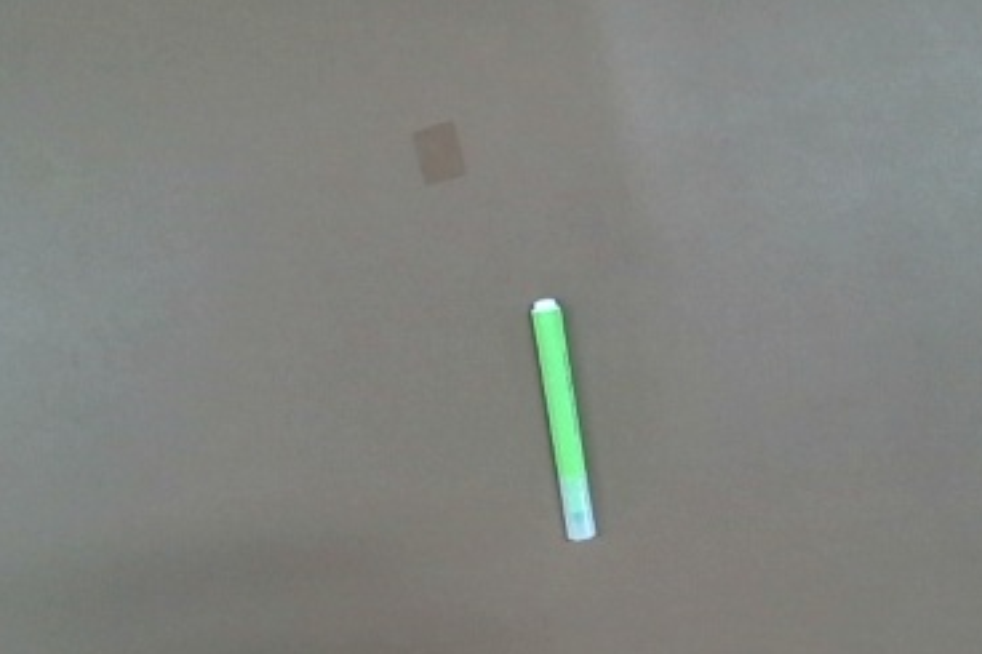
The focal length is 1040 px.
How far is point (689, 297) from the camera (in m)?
0.56
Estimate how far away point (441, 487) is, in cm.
57.7
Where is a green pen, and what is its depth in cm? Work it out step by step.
Pixel: (545, 316)
Edges: (544, 299), (581, 539)
Size in the image = √((581 − 544)² + (539 − 299)²) = 243 px
True size ≈ 13.3 cm
Distance from the camera = focal length × true size / size in the image = 1040 × 13.3 / 243 = 56.9 cm
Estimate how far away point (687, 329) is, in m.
0.56
